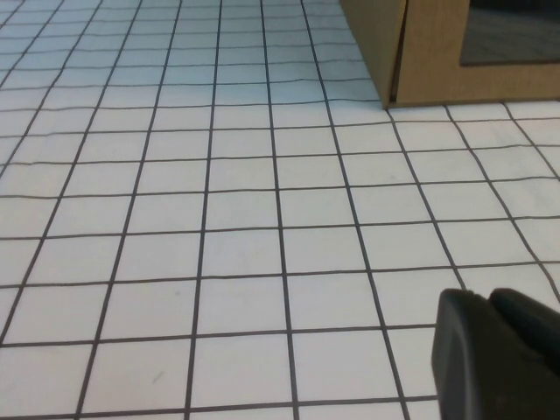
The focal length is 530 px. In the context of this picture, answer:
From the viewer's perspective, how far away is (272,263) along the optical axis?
0.804 ft

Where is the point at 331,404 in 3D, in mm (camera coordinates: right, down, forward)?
(20, 68, 193)

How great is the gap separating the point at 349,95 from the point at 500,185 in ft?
0.40

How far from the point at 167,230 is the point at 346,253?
0.09m

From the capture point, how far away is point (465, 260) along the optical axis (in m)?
0.25

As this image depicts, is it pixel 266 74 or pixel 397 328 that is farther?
pixel 266 74

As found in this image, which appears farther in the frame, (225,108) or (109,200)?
(225,108)

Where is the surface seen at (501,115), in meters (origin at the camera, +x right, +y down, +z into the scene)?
(0.145, -0.064, 0.342)

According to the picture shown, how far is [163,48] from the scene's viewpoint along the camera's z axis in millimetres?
425

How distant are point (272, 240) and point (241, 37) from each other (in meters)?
0.25

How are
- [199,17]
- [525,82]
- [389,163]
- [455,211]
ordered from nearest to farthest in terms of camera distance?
[455,211]
[389,163]
[525,82]
[199,17]

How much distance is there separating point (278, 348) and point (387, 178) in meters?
0.13

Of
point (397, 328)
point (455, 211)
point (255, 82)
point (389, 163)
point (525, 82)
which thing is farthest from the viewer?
point (255, 82)

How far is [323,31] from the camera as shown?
0.45 metres

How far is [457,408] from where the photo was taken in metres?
0.10

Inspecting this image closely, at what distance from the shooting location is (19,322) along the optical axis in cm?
22.1

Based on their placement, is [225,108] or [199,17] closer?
[225,108]

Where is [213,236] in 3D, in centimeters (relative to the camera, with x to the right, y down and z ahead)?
(-3.0, 1.0, 25.9)

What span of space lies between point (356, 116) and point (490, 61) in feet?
0.29

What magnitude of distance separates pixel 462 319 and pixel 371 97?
0.28 meters

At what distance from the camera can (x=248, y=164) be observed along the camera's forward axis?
0.30 meters

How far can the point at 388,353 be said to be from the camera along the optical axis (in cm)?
20.9

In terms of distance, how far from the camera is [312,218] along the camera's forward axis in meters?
0.27
